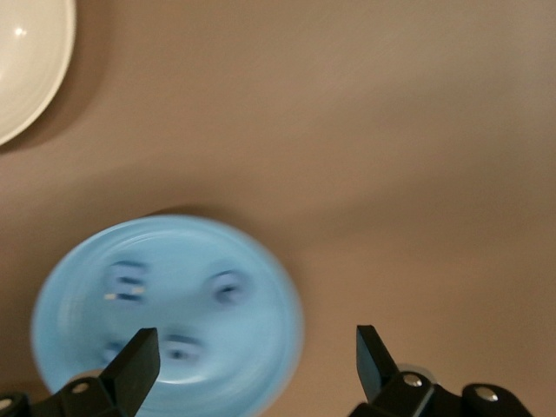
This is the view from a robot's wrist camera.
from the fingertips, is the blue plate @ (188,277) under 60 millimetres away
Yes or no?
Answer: no
